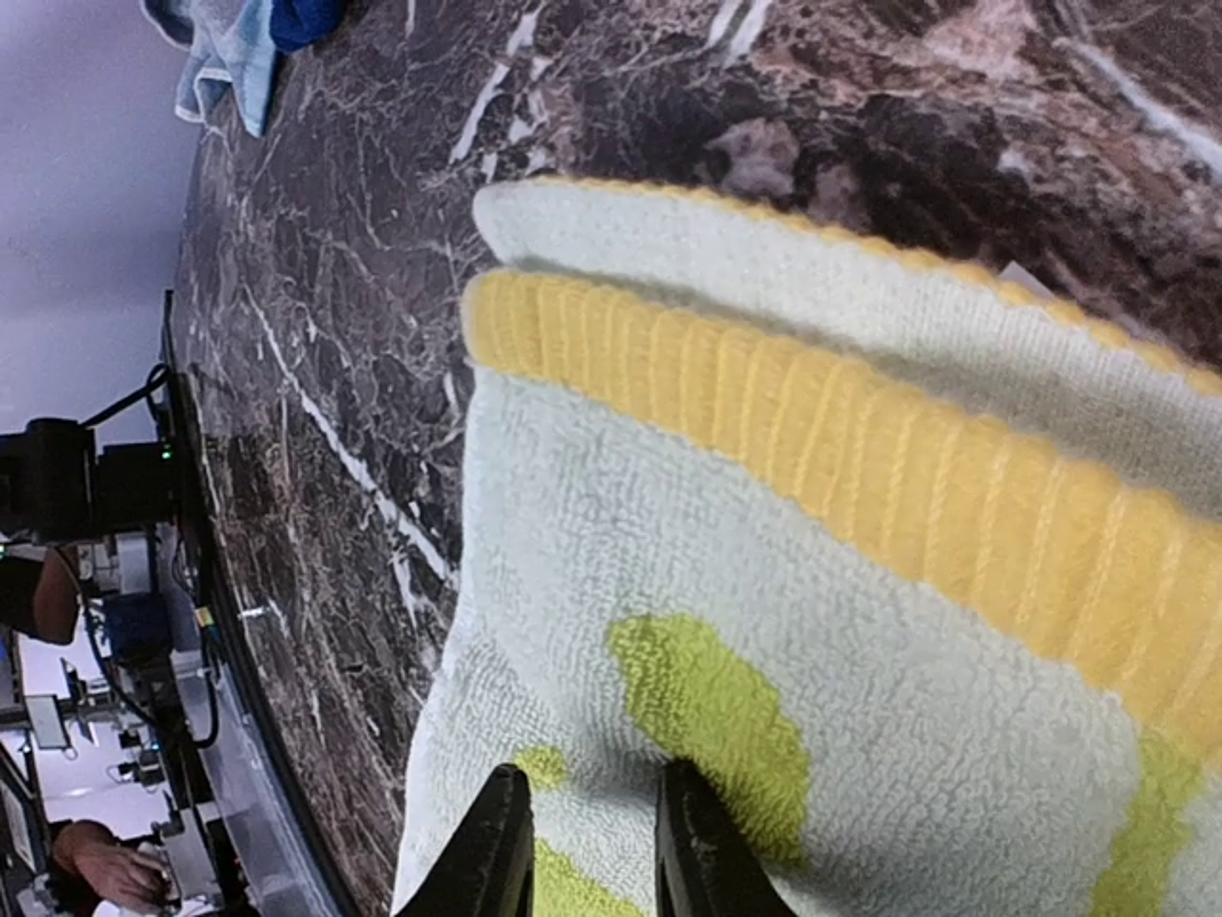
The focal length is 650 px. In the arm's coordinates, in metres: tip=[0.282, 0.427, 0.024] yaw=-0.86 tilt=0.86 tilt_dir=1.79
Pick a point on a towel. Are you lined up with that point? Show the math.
Towel: pixel (842, 524)
Going straight down, the gripper lands at: (604, 787)
Offset right in the picture ≈ 0.037 m
Offset up in the picture ≈ 0.047 m
Picture right, in the arm's axes = (cos(yaw), sin(yaw)) = (cos(-0.86), sin(-0.86)) = (0.652, -0.758)
Picture up, in the arm's axes = (-sin(yaw), cos(yaw)) = (0.758, 0.652)
Move = offset right × picture right + offset up × picture up = 0.037 × (0.652, -0.758) + 0.047 × (0.758, 0.652) = (0.060, 0.003) m
Target = tip + move = (0.282, 0.427) + (0.060, 0.003) = (0.342, 0.430) m
Length of the move = √(0.060² + 0.003²) = 0.060 m
Lined up (within 0.02 m)? 0.060 ≥ 0.02, so no
